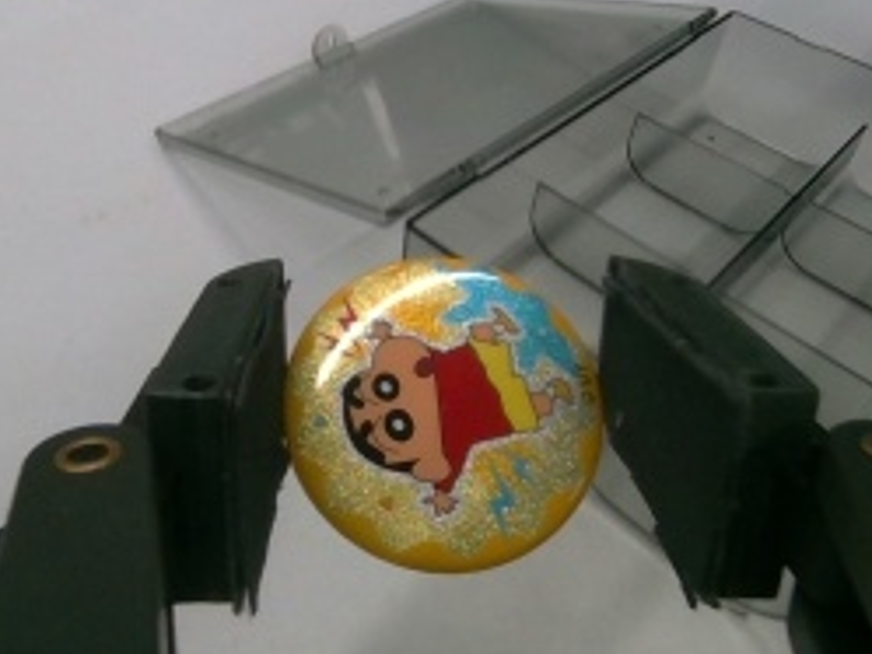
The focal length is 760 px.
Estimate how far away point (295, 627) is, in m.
0.167
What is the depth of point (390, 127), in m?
0.296
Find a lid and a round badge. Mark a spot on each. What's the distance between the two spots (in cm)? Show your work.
Lid: at (369, 127), depth ≈ 29.5 cm
Round badge: at (443, 389), depth ≈ 8.9 cm
Gap in the image plane ≈ 7.2 cm
Depth gap = 29.5 - 8.9 = 20.6 cm
Total distance = √(gap in the image plane² + depth gap²) = √(7.2² + 20.6²) = 21.8 cm
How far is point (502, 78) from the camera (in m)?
0.325
